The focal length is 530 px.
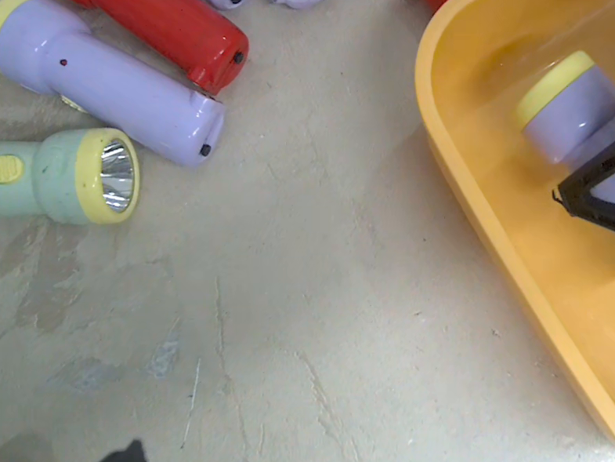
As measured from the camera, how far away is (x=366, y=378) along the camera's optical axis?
27.9cm

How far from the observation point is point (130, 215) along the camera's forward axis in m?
0.312

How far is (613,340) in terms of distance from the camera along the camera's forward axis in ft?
0.855

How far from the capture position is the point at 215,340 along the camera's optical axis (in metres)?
0.294

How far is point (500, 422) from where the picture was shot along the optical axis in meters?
0.265

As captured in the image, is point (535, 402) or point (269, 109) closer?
point (535, 402)

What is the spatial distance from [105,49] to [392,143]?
16.0cm

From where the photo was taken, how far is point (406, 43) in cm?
31.0

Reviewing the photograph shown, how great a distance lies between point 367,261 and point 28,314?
0.177 m

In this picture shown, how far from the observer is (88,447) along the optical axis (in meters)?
0.293

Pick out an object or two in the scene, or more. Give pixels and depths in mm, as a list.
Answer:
- lilac flashlight (563, 113): 228 mm

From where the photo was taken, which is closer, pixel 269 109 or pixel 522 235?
pixel 522 235

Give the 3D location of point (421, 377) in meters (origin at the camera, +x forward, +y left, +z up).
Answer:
(0.275, -0.061, -0.071)

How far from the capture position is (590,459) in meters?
0.255

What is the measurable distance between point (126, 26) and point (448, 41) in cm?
18.1

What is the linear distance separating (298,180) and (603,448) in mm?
210

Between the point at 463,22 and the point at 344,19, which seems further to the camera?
the point at 344,19

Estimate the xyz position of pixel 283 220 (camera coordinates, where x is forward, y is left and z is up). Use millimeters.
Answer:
(300, 11, 6)
